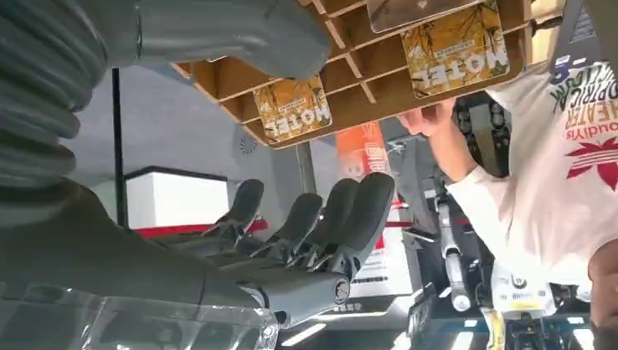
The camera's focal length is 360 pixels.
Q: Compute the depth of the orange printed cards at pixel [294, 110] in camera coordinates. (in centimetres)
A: 28.0 cm.
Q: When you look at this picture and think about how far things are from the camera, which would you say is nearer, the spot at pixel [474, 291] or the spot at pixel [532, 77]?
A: The spot at pixel [532, 77].
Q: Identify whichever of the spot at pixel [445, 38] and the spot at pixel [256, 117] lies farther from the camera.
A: The spot at pixel [256, 117].
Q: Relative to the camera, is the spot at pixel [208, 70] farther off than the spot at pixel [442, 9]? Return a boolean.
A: True
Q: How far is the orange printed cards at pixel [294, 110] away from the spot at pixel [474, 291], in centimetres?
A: 208.0 cm.
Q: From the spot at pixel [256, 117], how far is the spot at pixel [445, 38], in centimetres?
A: 15.1 cm.
